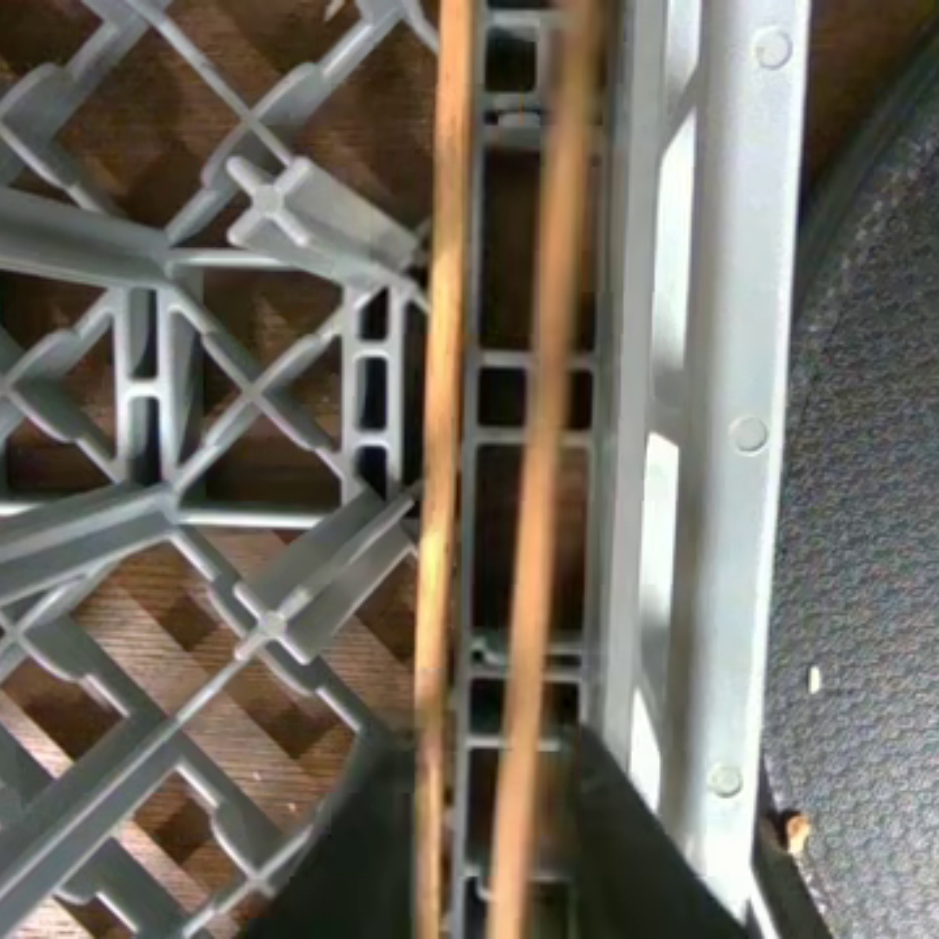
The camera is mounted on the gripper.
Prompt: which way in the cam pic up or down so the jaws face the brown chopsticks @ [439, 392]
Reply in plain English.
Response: Shift up, then it points at the brown chopsticks @ [439, 392].

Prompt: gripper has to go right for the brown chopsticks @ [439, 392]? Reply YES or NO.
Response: NO

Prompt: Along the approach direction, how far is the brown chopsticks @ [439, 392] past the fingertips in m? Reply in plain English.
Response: 0.088 metres along the approach axis.

